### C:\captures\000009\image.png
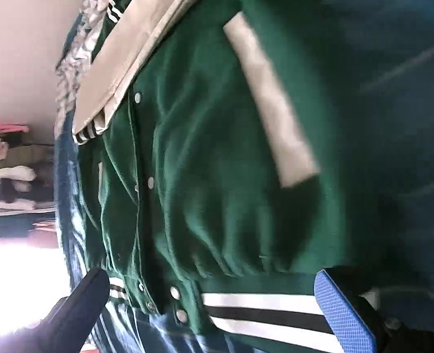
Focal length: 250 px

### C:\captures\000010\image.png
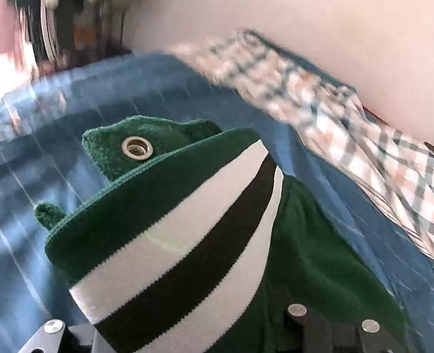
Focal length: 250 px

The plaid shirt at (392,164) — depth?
55.7 centimeters
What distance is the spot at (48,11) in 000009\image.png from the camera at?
79.5 centimeters
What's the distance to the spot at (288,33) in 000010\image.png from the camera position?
93.5 centimeters
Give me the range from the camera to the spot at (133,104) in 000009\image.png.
30.8 centimeters
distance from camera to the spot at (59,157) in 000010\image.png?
34.0 centimeters
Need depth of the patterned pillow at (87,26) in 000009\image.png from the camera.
64.8 centimeters
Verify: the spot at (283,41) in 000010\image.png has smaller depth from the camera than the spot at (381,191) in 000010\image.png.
No
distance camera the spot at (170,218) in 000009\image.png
20.6 centimeters
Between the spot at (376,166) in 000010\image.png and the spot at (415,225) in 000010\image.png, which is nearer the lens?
The spot at (415,225) in 000010\image.png
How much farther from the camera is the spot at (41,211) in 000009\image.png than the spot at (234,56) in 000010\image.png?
71.5 centimeters
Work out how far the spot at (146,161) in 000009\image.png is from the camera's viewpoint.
27.5 centimeters
